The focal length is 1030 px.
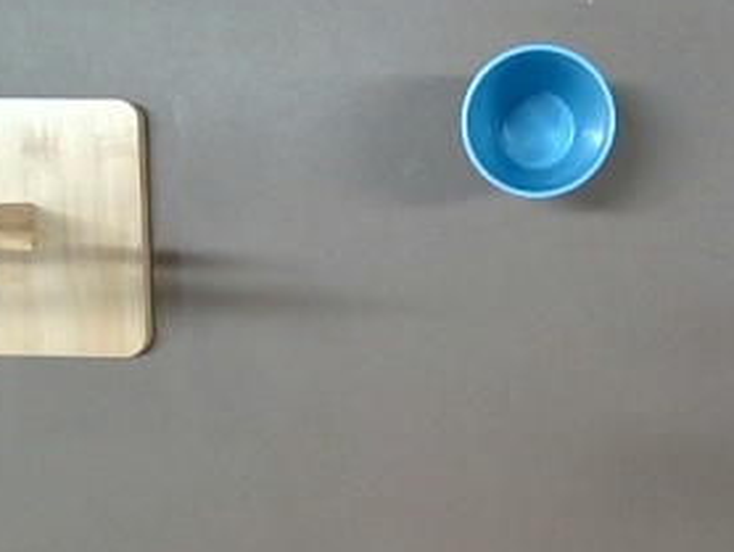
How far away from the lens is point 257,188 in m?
0.657

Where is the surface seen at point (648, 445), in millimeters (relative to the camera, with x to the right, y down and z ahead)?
(180, 108, 637)

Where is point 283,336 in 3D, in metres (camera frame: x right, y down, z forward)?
(-0.051, 0.039, 0.664)

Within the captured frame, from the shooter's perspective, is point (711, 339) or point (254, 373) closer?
point (711, 339)

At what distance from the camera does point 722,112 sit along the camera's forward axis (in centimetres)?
61.2

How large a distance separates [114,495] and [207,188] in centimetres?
21.1

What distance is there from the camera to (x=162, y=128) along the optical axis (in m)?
0.662

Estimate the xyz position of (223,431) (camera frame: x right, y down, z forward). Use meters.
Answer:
(-0.091, 0.101, 0.675)

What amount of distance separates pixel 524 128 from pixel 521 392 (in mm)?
166

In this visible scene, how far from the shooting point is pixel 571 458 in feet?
2.115

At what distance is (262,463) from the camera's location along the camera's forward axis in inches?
26.53

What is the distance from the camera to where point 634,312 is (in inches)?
24.83

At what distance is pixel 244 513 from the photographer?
26.72 inches

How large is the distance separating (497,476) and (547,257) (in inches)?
5.72

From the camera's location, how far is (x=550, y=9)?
621 mm

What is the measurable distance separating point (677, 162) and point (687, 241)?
0.050 m

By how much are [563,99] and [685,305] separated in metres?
0.150

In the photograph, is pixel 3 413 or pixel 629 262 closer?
pixel 629 262

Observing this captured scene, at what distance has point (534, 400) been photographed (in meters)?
0.645

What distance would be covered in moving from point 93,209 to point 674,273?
0.364m

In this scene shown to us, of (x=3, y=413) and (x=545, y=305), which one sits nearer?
(x=545, y=305)
